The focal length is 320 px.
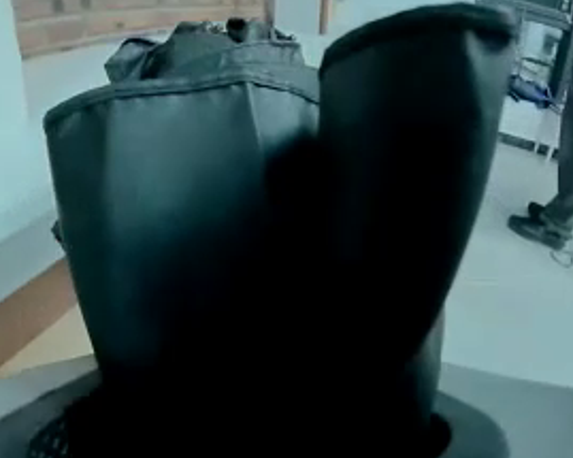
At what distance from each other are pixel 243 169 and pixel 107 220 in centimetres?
3.3

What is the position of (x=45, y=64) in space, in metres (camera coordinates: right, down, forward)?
(-0.428, -0.292, 0.436)

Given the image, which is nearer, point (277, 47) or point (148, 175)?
point (148, 175)

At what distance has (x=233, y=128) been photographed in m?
0.069

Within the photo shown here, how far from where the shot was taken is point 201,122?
0.067 m

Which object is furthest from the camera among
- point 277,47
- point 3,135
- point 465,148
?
point 3,135

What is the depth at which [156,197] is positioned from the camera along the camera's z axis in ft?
0.217

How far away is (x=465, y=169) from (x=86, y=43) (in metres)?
0.895

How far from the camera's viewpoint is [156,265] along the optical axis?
0.227 ft

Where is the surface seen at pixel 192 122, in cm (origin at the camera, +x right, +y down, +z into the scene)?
(-2.0, -2.3, 6.6)

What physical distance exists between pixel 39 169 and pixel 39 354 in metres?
0.234

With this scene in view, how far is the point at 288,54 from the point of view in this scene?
10.2 cm

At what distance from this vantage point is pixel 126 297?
0.069 meters

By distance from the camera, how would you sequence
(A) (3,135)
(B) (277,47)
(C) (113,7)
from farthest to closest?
(C) (113,7) > (A) (3,135) > (B) (277,47)

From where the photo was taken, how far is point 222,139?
6.9 cm

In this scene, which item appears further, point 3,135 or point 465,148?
point 3,135

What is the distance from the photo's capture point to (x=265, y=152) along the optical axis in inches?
2.82

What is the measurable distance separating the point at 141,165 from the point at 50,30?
31.36 inches

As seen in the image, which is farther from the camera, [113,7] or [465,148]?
[113,7]

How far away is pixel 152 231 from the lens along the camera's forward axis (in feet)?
0.221

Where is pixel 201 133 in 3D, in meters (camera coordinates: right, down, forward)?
(-0.018, -0.021, 0.067)

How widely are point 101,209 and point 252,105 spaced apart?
41 mm
